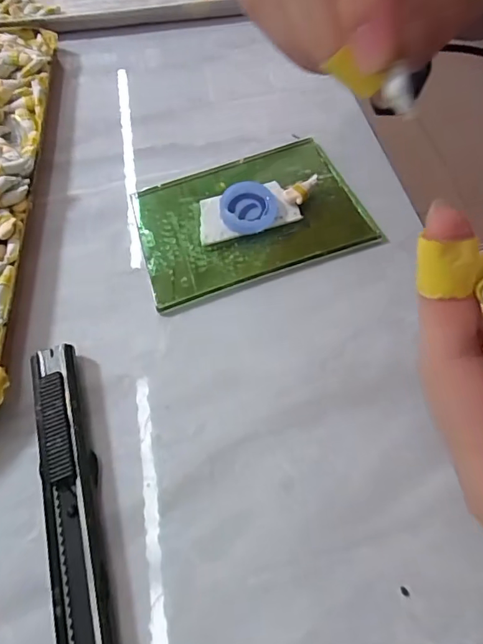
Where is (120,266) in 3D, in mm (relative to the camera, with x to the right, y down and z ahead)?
(-54, -28, 211)

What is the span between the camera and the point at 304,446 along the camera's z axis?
182 millimetres

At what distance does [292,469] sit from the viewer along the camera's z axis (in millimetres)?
180

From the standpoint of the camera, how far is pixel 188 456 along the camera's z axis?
180 millimetres

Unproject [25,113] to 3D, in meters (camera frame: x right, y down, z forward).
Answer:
(-0.119, -0.116, 0.239)

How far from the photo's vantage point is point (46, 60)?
245mm

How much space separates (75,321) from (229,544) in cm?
9.9

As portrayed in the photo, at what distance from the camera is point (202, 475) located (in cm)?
17.9

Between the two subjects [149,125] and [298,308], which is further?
[149,125]

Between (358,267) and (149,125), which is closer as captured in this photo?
(358,267)

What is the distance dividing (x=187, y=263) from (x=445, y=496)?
12.8 cm

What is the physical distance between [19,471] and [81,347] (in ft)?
0.147

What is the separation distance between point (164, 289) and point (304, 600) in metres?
0.115

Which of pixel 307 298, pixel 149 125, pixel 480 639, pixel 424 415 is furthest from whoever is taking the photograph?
pixel 149 125

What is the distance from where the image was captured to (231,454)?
0.181 meters

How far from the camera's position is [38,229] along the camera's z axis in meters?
0.218

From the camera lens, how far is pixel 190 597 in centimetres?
16.6

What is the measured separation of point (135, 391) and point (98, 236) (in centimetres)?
7.6

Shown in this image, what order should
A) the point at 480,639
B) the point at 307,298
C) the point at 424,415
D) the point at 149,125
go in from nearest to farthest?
the point at 480,639, the point at 424,415, the point at 307,298, the point at 149,125

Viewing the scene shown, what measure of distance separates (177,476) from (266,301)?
74mm

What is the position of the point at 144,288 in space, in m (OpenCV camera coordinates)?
(-0.042, -0.017, 0.205)

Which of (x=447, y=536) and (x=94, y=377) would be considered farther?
(x=94, y=377)

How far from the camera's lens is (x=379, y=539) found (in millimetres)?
172
